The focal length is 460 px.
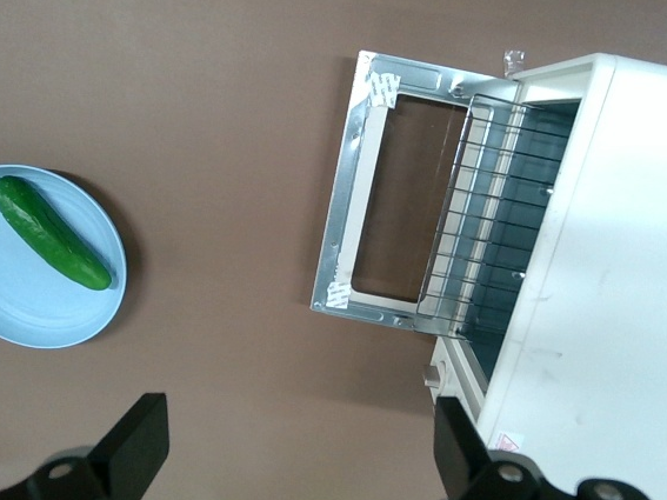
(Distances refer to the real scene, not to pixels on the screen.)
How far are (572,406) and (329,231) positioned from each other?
0.29 metres

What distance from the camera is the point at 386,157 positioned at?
0.52m

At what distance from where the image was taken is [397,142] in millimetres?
510

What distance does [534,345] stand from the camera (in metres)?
0.35

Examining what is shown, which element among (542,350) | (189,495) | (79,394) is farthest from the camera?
(189,495)

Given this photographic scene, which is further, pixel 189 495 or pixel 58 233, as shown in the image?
pixel 189 495

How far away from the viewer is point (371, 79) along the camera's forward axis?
45.5 centimetres

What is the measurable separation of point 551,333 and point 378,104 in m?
0.27

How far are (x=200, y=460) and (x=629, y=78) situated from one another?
659 millimetres

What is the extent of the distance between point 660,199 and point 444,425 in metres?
0.28

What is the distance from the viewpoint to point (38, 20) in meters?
0.48

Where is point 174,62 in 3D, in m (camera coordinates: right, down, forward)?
(-0.172, -0.203, 0.486)

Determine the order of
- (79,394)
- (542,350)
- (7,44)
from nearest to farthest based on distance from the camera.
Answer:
(542,350) → (7,44) → (79,394)

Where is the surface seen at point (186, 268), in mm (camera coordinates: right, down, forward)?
(-180, 23, 557)

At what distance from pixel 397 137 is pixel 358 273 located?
0.554ft

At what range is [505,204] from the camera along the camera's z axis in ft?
1.57

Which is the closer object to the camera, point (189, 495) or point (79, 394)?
point (79, 394)

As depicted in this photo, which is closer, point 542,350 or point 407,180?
point 542,350

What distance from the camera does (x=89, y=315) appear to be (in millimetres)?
565

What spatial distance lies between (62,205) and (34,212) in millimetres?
31

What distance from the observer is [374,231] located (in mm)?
542

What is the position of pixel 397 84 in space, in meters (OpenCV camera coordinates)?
(0.064, -0.168, 0.454)

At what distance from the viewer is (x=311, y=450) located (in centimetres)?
63.2
